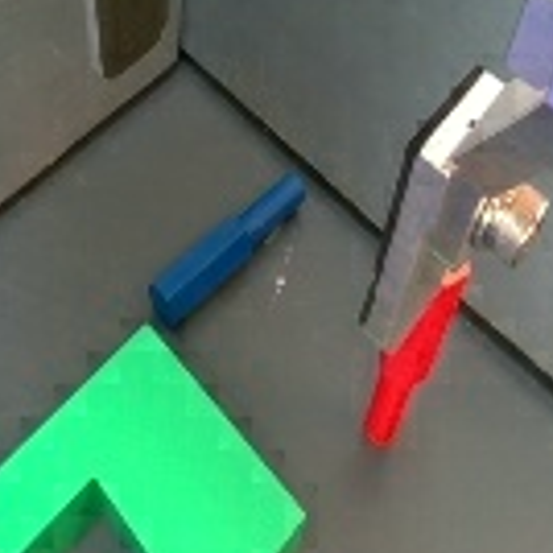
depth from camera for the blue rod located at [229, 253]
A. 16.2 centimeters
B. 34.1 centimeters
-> B
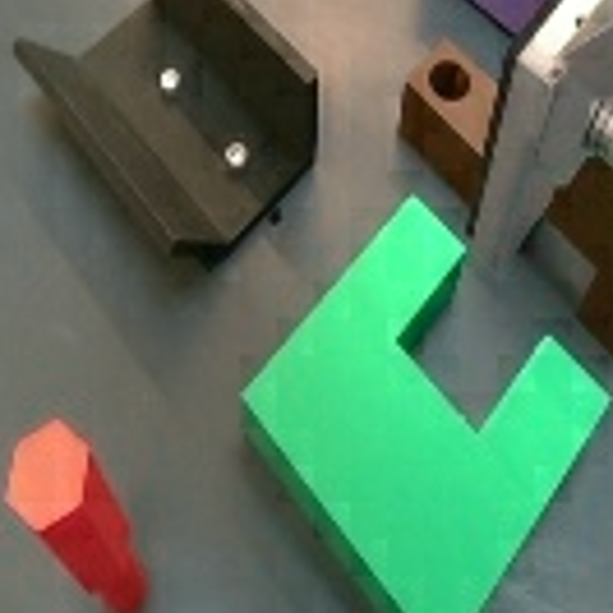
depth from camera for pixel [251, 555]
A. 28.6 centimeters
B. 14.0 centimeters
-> A
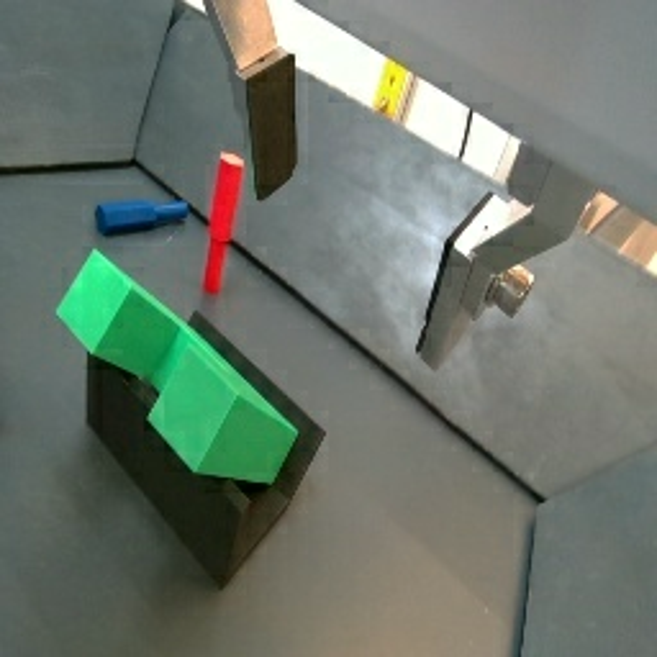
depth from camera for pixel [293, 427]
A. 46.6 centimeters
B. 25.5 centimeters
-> B
